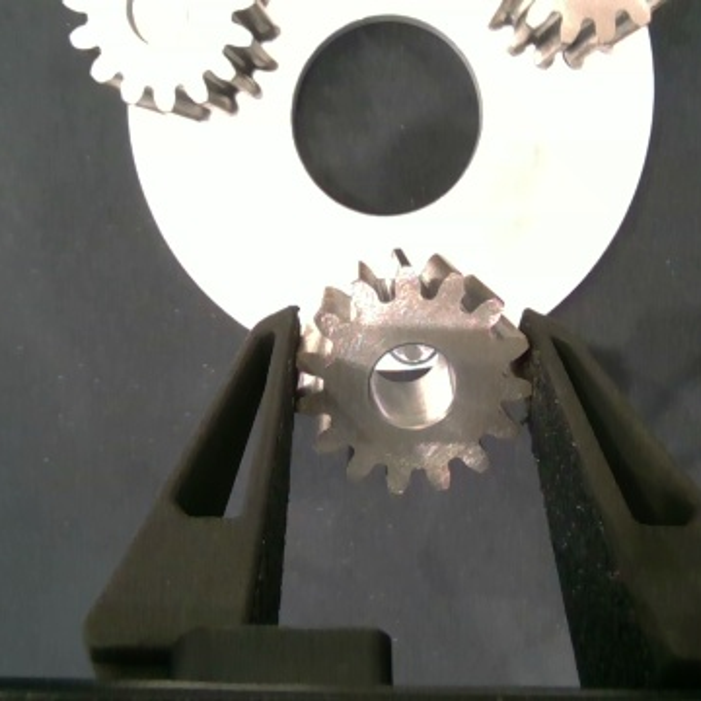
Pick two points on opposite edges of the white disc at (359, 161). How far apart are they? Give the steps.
Physical size ≈ 13.7 cm
Opposite edges: (138, 166), (644, 155)
Apparent size = √((644 − 138)² + (166 − 155)²) = 506 px
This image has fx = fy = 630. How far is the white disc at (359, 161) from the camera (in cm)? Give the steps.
Distance from the camera = focal length × physical size ÷ apparent size = 630 × 13.7 ÷ 506 = 17.1 cm
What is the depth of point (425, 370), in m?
0.119
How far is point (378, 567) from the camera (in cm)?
21.0
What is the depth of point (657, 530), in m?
0.075
